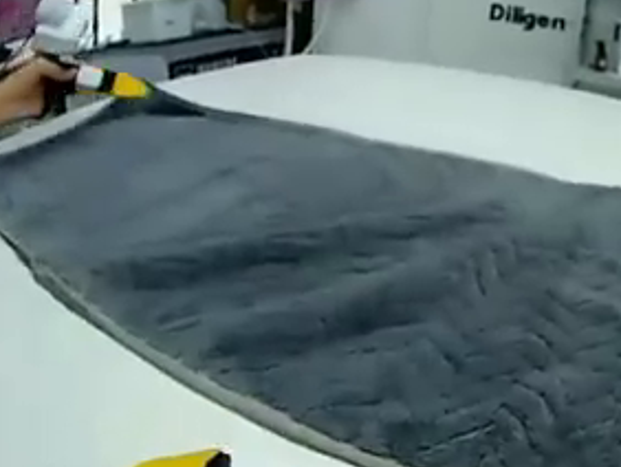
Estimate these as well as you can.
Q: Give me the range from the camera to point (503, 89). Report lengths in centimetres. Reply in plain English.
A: Point (503, 89) lies at roughly 82.3 centimetres from the camera.
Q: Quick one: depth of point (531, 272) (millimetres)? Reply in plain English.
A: The distance from the camera to point (531, 272) is 246 millimetres.
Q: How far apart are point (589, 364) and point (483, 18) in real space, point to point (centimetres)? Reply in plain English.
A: The distance separating point (589, 364) and point (483, 18) is roughly 275.2 centimetres.
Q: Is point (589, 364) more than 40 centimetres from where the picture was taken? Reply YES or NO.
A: NO.
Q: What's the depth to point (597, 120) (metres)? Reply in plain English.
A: From the viewpoint of this photo, point (597, 120) is 0.620 metres away.
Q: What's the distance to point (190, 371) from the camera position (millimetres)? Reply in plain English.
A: Relative to the camera, point (190, 371) sits at a depth of 201 millimetres.
